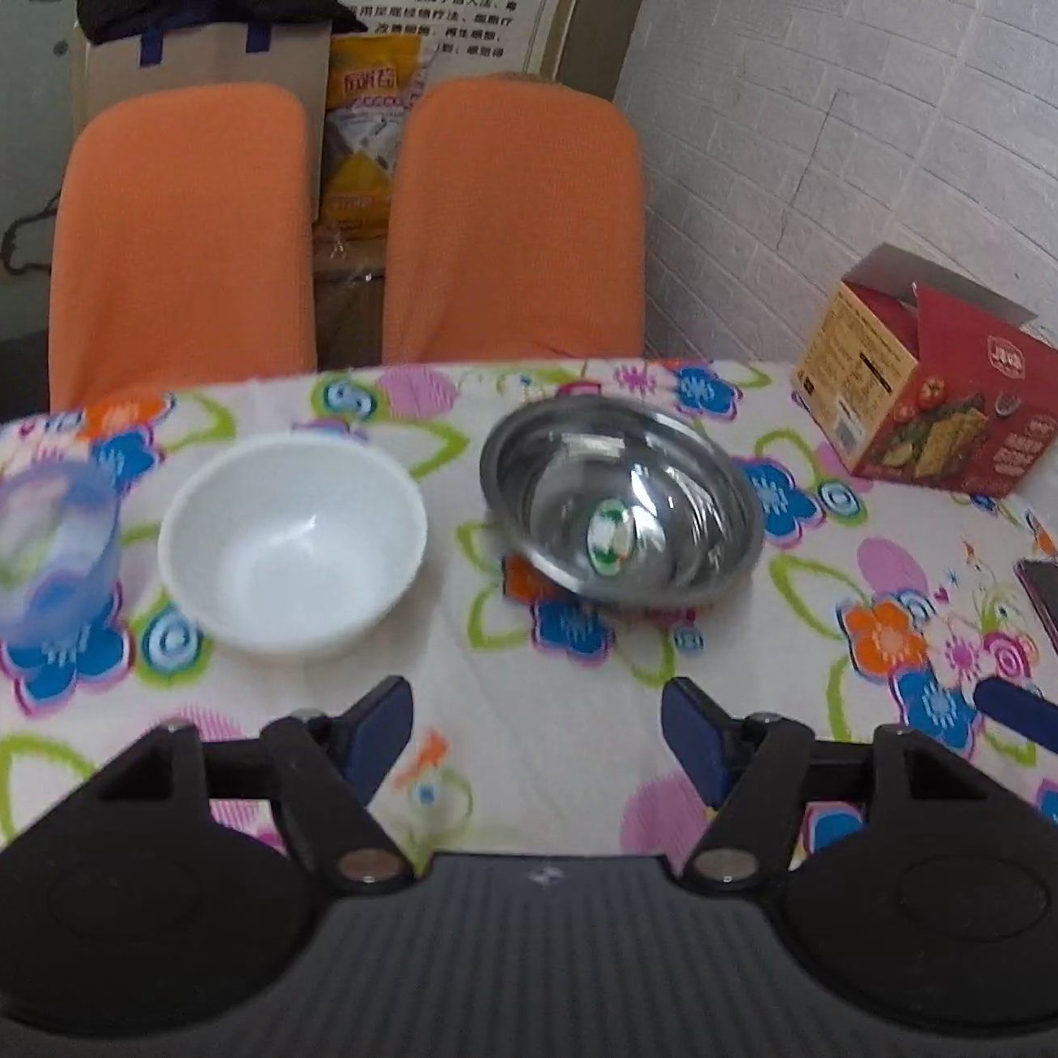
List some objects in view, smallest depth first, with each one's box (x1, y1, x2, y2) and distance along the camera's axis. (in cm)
- white bowl: [158, 433, 427, 657], 28.2 cm
- stainless steel bowl: [480, 395, 763, 609], 32.8 cm
- orange chair: [49, 84, 315, 411], 57.6 cm
- orange chair: [383, 77, 645, 363], 73.9 cm
- yellow snack bag: [320, 34, 436, 238], 80.4 cm

